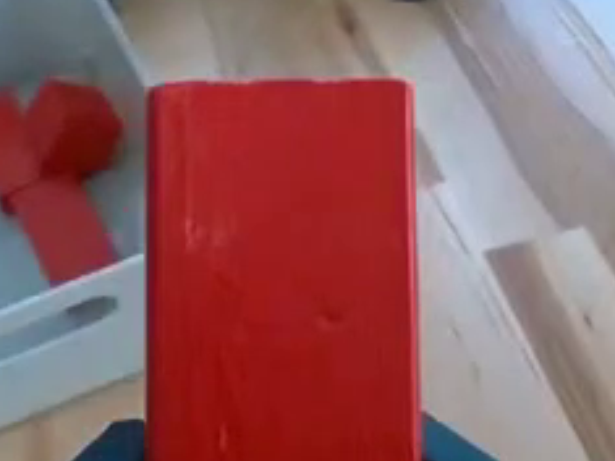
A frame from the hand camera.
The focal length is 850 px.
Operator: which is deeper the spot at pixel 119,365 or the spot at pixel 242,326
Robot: the spot at pixel 119,365
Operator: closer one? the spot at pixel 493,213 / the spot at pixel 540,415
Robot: the spot at pixel 540,415
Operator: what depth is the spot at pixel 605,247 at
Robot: ~366 mm
